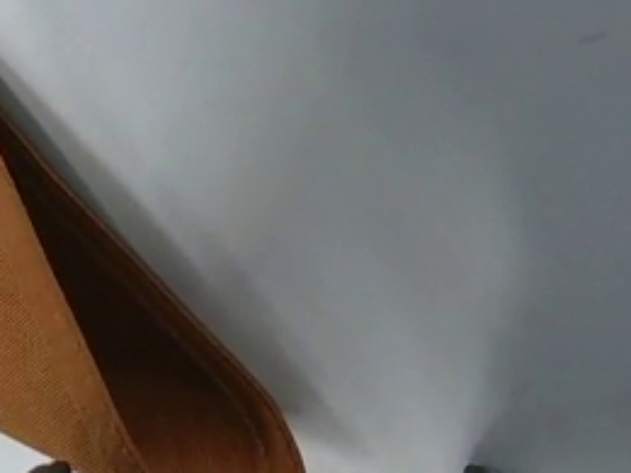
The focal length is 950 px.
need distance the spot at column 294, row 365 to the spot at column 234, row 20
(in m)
approx 0.056 metres
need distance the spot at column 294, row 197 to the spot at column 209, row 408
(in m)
approx 0.044 metres
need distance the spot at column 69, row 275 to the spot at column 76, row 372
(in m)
approx 0.019 metres
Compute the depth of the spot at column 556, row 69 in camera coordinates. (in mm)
Roughly 112 millimetres from the viewpoint.
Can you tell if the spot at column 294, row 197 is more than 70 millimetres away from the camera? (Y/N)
Y.
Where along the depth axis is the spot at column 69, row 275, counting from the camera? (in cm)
It's roughly 16.7 centimetres from the lens.
